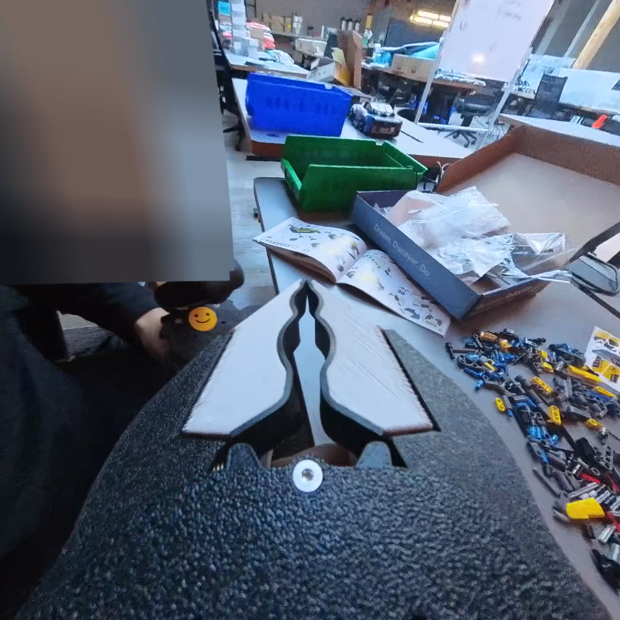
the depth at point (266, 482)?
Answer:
That's 0.051 meters.
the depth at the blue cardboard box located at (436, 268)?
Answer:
That's 0.404 meters.
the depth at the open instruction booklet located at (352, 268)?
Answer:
That's 0.455 meters.
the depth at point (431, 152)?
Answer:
That's 0.807 meters.
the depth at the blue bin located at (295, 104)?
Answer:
That's 0.723 meters.
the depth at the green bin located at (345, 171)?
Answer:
That's 0.536 meters.
